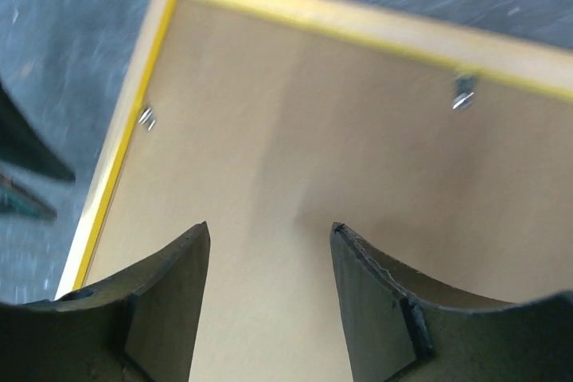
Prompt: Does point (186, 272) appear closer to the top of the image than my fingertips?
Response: No.

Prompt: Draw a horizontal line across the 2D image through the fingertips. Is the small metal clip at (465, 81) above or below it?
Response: Above.

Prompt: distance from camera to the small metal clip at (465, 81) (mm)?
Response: About 164mm.

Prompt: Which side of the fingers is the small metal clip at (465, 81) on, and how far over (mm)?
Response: Right by 94mm.

